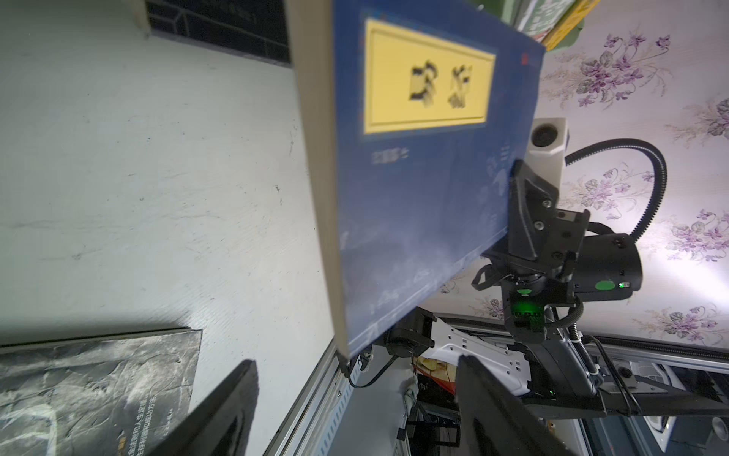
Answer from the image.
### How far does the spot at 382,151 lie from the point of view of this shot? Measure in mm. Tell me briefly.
The spot at 382,151 appears at a camera distance of 93 mm.

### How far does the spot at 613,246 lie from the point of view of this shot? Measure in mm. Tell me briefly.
The spot at 613,246 appears at a camera distance of 268 mm.

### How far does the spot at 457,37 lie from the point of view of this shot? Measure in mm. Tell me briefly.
The spot at 457,37 appears at a camera distance of 106 mm.

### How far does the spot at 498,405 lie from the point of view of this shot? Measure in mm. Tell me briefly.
The spot at 498,405 appears at a camera distance of 69 mm.

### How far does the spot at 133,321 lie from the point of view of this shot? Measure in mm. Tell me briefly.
The spot at 133,321 appears at a camera distance of 201 mm.

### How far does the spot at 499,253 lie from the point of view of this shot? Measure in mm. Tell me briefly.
The spot at 499,253 appears at a camera distance of 254 mm.

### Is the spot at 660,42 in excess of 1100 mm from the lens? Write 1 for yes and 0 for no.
0

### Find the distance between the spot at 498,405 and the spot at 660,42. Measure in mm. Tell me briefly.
Going straight from the spot at 498,405 to the spot at 660,42 covers 734 mm.

